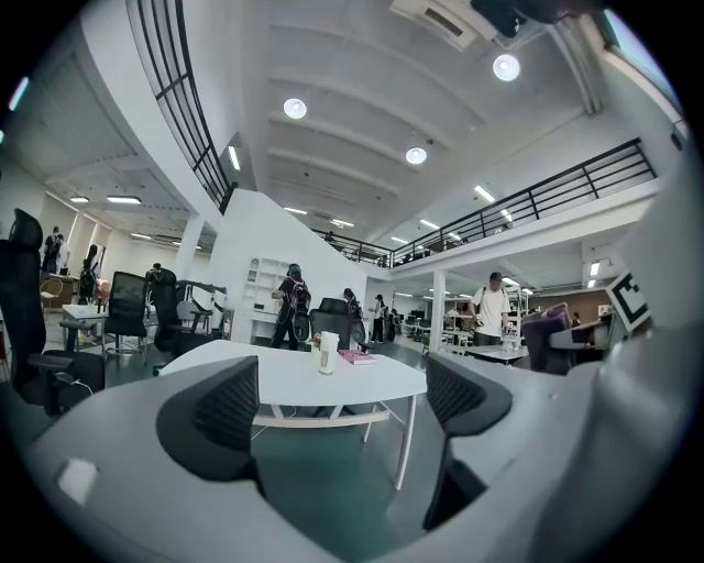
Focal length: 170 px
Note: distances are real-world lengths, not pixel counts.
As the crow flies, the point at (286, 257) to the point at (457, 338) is 518 cm.
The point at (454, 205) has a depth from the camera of 576 cm.
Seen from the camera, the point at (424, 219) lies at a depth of 712 cm.
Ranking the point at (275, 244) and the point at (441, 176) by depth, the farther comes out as the point at (441, 176).
